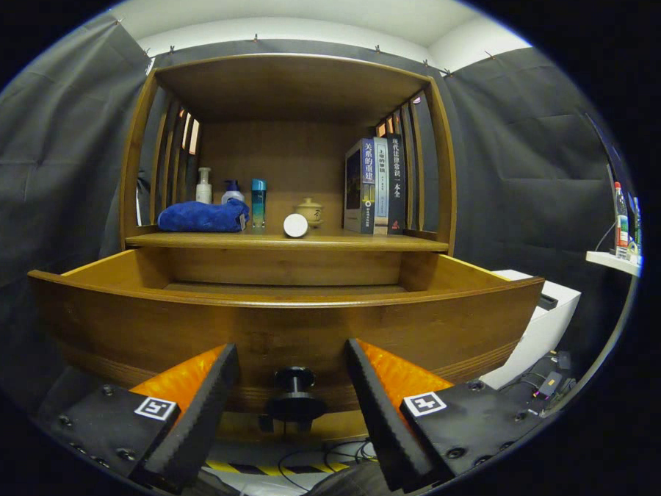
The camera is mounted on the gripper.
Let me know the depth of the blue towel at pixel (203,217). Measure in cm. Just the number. 41.2
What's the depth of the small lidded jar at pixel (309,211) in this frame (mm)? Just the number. 608
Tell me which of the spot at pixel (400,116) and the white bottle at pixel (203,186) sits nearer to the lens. spot at pixel (400,116)
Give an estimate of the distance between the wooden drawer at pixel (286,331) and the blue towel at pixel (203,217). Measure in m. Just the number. 0.372
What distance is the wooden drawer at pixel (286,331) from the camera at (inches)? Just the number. 5.4
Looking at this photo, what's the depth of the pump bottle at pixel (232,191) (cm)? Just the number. 60.4
